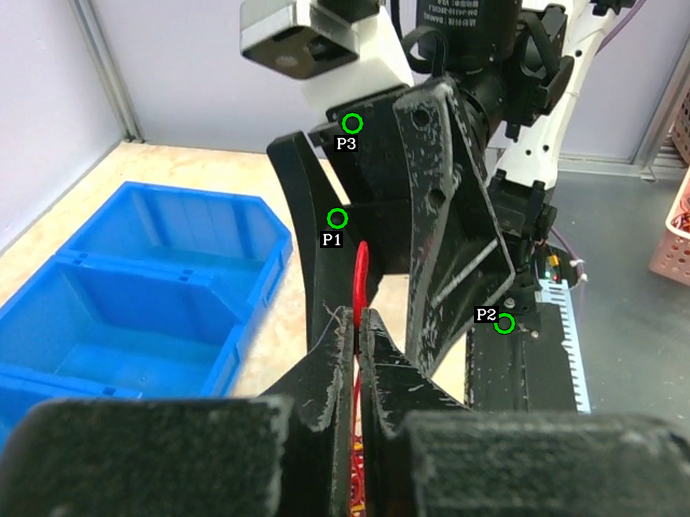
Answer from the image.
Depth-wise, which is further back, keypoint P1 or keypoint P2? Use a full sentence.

Comparing keypoint P2 and keypoint P1, the more distant object is keypoint P2.

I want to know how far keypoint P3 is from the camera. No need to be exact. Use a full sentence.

Keypoint P3 is at a depth of 216 mm.

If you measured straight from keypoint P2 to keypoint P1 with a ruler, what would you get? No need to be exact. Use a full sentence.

The real-world distance between keypoint P2 and keypoint P1 is approximately 413 mm.

